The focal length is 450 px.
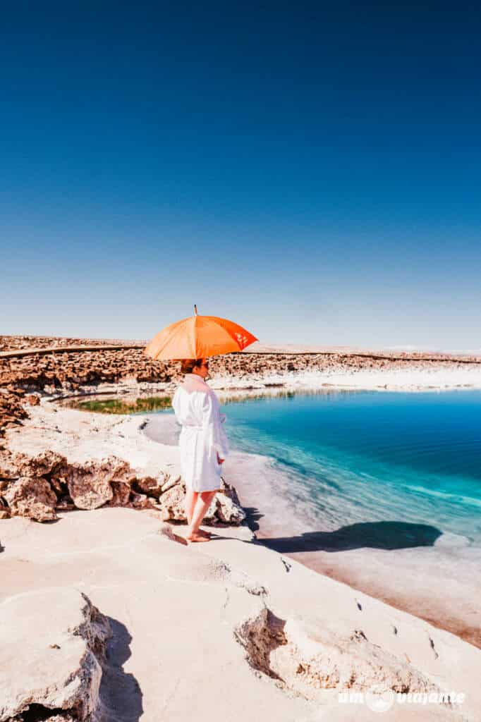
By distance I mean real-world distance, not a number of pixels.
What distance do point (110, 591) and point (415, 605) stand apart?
335cm

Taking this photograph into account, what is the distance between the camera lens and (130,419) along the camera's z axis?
1456 cm

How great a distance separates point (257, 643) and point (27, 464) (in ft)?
11.8

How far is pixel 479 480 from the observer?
33.4 ft

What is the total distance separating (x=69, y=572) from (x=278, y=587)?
172 centimetres

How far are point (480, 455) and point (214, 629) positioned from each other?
12069 mm

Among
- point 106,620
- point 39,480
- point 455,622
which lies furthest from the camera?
point 39,480

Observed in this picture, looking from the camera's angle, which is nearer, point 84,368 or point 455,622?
point 455,622

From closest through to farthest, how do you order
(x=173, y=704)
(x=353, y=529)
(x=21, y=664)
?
(x=21, y=664) < (x=173, y=704) < (x=353, y=529)

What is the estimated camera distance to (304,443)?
562 inches

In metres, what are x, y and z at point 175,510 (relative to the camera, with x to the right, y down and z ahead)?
(-0.80, 1.84, 5.56)

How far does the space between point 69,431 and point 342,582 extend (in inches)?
296

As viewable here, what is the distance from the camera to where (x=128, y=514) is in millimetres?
5250

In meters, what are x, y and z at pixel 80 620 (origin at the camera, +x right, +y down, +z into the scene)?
(-0.81, 1.31, 2.27)

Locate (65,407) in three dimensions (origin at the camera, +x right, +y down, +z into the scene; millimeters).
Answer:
(-7351, 1945, 18984)

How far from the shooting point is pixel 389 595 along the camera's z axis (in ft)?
16.3

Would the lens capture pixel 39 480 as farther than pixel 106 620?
Yes

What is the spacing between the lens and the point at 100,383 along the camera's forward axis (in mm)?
27344

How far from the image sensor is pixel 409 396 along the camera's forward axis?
25.0 m

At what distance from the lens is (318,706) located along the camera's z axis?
2318 mm

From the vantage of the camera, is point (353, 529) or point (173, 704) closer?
point (173, 704)

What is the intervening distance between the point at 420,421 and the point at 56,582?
16.5m

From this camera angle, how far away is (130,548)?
4.00m
